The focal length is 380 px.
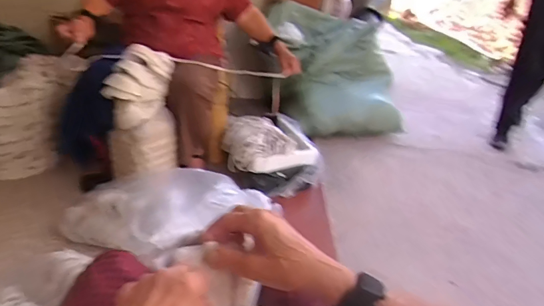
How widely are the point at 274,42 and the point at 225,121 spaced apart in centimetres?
35.5

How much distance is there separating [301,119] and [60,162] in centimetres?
100.6

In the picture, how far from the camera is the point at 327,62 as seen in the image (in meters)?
1.66

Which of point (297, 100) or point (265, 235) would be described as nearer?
point (265, 235)

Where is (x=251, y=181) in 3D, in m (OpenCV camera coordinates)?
(-0.072, 0.100, 1.350)

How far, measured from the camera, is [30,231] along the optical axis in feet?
3.65

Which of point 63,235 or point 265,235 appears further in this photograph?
point 63,235

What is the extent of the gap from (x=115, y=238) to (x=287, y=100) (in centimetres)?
96.7

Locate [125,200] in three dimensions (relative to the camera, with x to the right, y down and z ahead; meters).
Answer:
(-0.405, 0.131, 1.054)

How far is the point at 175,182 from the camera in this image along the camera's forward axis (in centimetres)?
109.5

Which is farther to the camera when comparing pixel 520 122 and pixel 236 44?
pixel 520 122

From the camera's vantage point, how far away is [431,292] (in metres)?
1.13

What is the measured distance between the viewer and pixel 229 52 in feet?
5.96

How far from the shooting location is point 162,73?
1153mm

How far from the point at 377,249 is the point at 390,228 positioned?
0.14 metres

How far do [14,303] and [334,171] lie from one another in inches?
41.86

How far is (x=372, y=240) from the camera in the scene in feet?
4.13

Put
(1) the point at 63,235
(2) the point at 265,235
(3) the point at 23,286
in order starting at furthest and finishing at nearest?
(1) the point at 63,235 → (3) the point at 23,286 → (2) the point at 265,235

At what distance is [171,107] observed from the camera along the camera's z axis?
1.19 metres

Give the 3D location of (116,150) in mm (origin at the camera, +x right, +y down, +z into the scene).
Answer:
(-478, -9, 1171)

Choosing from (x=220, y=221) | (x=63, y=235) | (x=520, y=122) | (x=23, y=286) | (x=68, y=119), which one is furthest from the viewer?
(x=520, y=122)

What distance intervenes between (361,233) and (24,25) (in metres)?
2.14

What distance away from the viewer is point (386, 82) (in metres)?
1.76
